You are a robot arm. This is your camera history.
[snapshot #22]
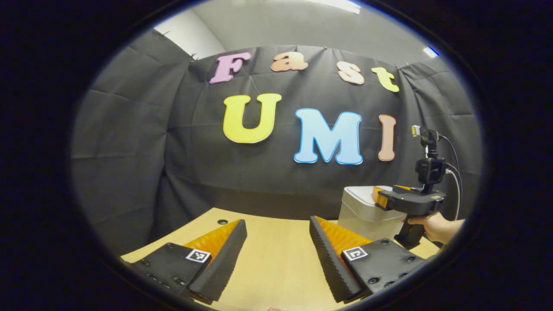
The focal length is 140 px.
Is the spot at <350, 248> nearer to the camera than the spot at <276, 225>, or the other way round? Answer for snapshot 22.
the spot at <350, 248>
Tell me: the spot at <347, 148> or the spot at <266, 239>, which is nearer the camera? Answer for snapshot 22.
the spot at <266, 239>
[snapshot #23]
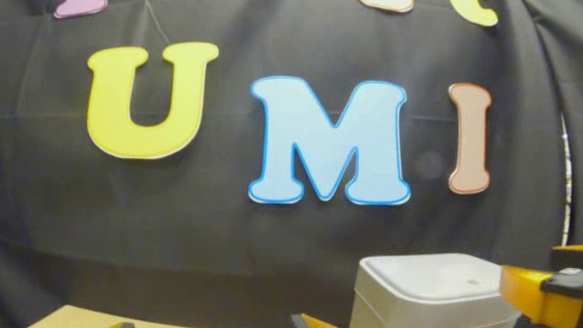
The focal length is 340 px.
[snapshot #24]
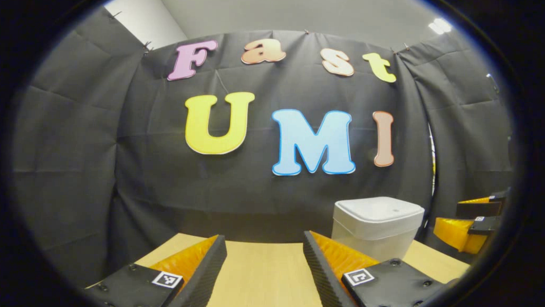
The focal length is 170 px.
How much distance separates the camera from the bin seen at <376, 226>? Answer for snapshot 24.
24 cm
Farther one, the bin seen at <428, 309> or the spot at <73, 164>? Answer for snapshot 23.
the spot at <73, 164>
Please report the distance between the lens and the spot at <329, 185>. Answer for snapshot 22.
47 cm
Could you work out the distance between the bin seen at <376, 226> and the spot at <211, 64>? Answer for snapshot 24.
75 cm
